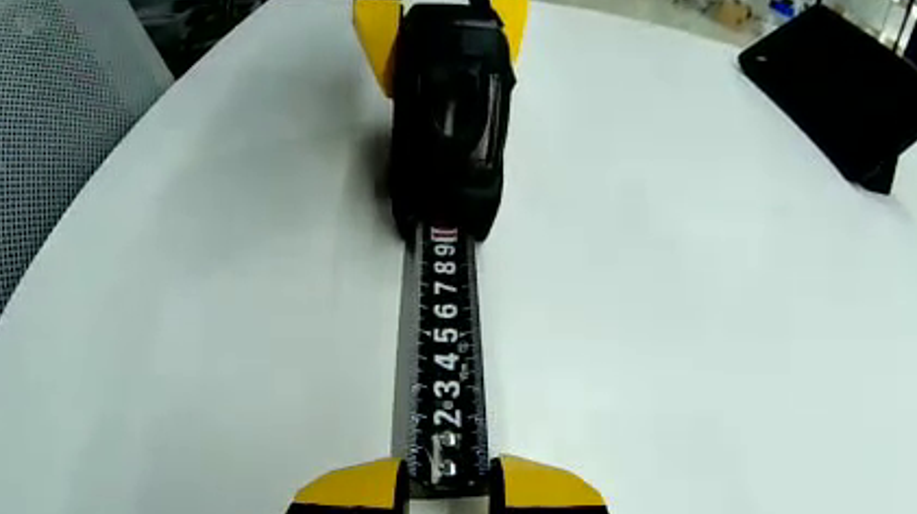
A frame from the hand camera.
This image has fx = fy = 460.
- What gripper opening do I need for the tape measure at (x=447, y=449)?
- 2.5 centimeters
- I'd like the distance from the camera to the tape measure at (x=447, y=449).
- 12.2 centimeters
